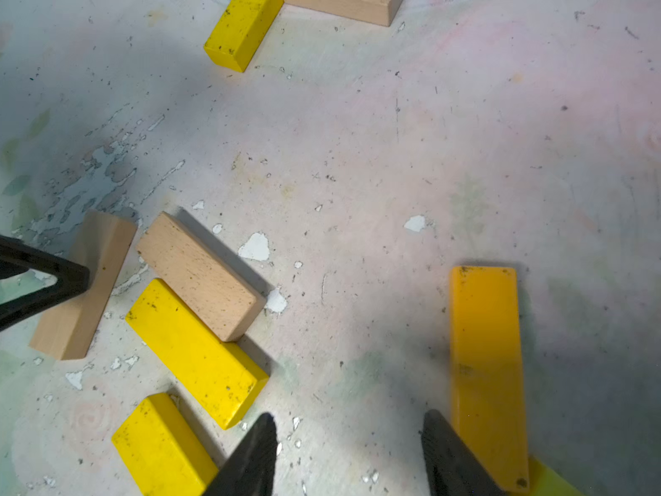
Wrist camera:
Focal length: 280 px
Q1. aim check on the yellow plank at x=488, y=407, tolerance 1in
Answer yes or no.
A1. No

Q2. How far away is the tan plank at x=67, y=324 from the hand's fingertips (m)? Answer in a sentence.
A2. Distance from the claw tips to the tan plank at x=67, y=324 is estimated at 0.196m.

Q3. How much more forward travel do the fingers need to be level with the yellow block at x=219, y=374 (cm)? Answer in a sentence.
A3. The forward distance from the fingertips along the gripper's pointing direction to the yellow block at x=219, y=374 is 4.8cm.

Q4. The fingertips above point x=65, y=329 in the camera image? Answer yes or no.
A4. No.

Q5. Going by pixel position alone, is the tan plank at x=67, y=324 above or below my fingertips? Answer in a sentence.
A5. The tan plank at x=67, y=324 appears above the fingertips in the image.

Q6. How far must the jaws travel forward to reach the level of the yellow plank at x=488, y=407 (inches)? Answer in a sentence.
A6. Looking down the gripper's axis, the fingertips are behind the yellow plank at x=488, y=407 by 1.0in.

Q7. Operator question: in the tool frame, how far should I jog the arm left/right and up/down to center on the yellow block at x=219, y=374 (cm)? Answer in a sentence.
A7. To center the yellow block at x=219, y=374 on the tool axis, the gripper moves 6.7cm to the left and 3.2cm down.

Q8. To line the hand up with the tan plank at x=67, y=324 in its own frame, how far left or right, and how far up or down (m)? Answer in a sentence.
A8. To center the tan plank at x=67, y=324 on the tool axis, the gripper moves 0.177m to the left and 0.028m down.

